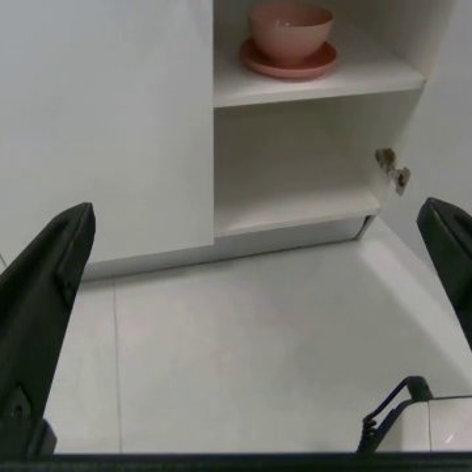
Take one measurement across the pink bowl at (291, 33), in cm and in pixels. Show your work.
Physical size ≈ 11.6 cm
Endpoints: (252, 33), (328, 33)
Apparent size = 328 − 252 = 76 px
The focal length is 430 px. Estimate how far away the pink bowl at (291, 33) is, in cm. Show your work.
Distance from the camera = focal length × physical size / apparent size = 430 × 11.6 / 76 = 65.6 cm
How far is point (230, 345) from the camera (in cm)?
75.0
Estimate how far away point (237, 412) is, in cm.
67.2
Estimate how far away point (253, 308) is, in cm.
80.4
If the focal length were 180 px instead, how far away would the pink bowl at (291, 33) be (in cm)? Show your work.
Distance from the camera = focal length × physical size / apparent size = 180 × 11.6 / 76 = 27.5 cm
